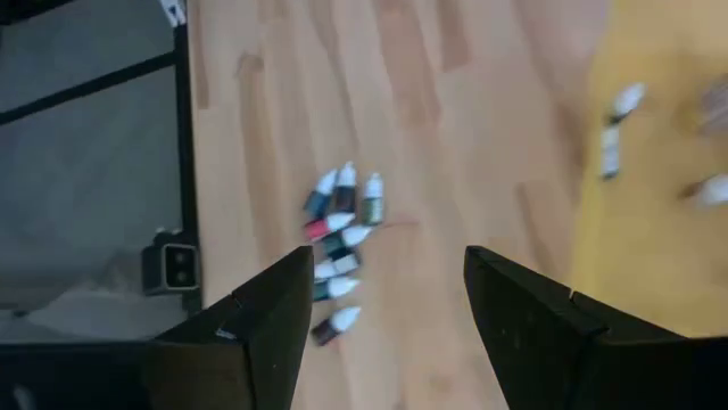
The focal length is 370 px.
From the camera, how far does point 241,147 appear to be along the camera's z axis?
15.89 inches

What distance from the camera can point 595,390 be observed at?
2.37 inches

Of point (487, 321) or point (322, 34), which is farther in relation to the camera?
point (322, 34)

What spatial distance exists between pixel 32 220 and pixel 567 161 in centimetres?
202.2

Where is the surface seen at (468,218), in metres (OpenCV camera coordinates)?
(0.096, 0.015, 0.331)

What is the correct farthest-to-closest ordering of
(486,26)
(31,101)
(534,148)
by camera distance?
1. (31,101)
2. (486,26)
3. (534,148)

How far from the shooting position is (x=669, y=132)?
306mm

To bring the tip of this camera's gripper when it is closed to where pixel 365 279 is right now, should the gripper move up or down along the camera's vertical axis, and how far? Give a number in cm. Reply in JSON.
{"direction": "down", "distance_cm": 5.3}

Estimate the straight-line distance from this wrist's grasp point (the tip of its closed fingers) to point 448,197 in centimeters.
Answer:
24.1

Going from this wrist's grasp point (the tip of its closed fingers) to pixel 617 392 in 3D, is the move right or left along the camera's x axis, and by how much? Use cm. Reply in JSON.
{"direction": "right", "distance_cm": 2.9}

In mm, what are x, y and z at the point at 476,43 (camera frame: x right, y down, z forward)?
(114, -156, 364)

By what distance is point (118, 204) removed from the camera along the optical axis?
57.84 inches

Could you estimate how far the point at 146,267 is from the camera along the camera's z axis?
0.338 meters

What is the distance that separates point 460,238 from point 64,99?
204.9 centimetres

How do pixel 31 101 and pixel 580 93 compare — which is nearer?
pixel 580 93

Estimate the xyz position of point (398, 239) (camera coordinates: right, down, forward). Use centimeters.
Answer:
(3.4, 3.5, 34.1)

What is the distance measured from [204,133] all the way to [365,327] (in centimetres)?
27.8

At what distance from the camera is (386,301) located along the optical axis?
332 mm

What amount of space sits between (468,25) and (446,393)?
34.5 cm

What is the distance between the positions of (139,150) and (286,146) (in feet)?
4.554

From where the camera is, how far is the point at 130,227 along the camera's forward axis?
4.698 feet

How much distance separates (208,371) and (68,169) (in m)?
1.978

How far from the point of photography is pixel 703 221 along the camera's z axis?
0.942 ft

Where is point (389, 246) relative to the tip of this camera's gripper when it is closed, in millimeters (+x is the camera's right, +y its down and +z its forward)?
(15, 23, 232)

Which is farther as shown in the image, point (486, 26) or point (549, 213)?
point (486, 26)

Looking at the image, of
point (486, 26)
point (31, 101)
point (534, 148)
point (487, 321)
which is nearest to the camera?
point (487, 321)

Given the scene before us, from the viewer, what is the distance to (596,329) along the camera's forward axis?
0.204 ft
